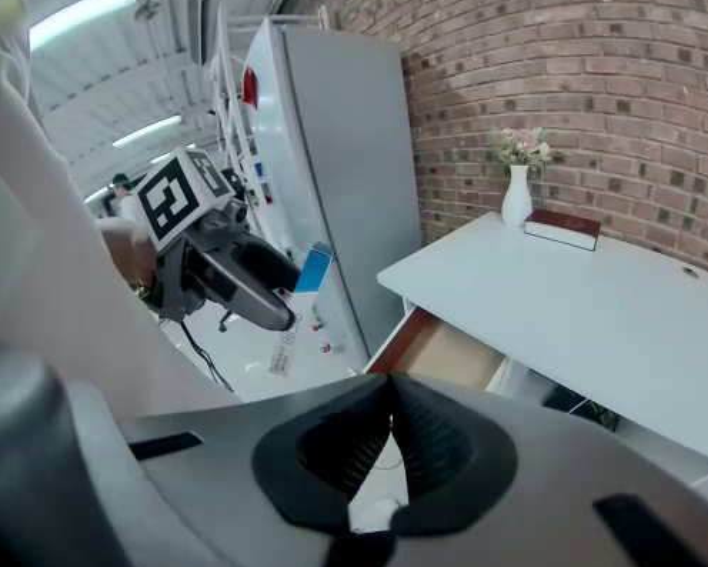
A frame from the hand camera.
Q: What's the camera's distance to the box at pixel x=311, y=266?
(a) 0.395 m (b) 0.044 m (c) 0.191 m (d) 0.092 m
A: c
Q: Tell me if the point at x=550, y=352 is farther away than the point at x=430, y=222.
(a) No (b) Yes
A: a
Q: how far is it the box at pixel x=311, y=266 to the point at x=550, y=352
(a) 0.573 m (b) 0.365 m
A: b
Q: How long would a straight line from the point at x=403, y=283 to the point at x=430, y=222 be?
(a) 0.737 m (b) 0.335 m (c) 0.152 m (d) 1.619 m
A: a
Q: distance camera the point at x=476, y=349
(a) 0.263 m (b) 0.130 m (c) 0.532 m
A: c
